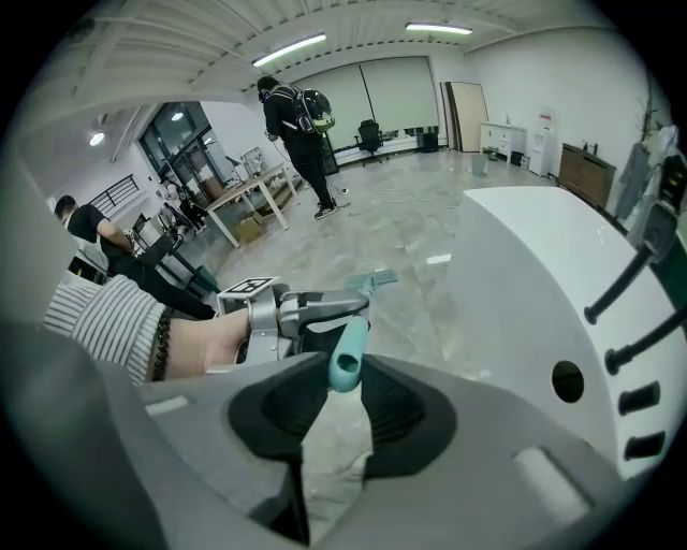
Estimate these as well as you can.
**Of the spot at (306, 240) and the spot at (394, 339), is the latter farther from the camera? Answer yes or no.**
No

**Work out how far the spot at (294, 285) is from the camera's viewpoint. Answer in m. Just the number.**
1.29

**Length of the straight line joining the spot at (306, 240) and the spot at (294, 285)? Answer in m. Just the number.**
0.63

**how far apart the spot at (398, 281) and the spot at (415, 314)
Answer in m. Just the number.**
0.25

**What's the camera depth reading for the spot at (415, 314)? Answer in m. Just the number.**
0.85

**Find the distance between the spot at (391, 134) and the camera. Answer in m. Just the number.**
3.40

